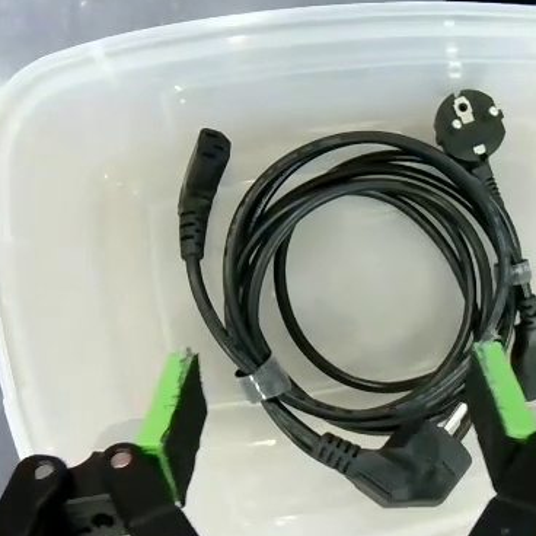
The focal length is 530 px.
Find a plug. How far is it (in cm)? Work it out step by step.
Position in the image: (469, 118)
Opposite edges: (443, 100), (494, 151)
Size in the image = √((494 - 443)² + (151 - 100)²) = 72 px
Physical size ≈ 3.7 cm
Depth = focal length × physical size / size in the image = 530 × 3.7 / 72 = 27.2 cm
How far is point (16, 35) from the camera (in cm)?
106.5
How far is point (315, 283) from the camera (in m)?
0.285
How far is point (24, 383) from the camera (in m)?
0.165
